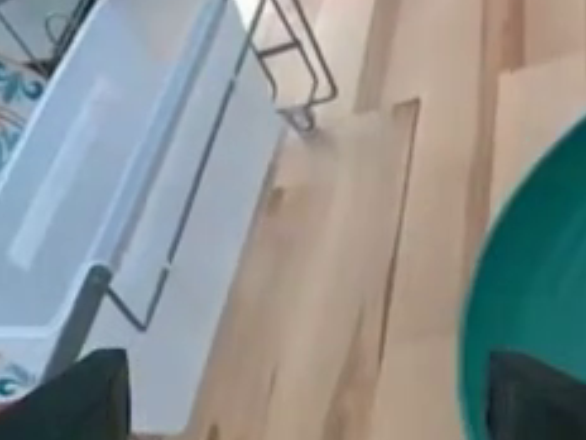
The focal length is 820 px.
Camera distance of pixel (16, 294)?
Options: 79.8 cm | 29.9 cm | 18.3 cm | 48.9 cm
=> 29.9 cm
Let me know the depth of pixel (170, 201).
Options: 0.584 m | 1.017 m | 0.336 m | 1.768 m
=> 0.336 m
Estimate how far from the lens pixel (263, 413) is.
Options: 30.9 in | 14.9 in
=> 14.9 in
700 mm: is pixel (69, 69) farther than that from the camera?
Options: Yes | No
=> No
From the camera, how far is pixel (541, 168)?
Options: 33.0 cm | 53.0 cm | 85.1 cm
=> 33.0 cm
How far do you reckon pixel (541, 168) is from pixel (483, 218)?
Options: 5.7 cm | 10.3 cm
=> 5.7 cm
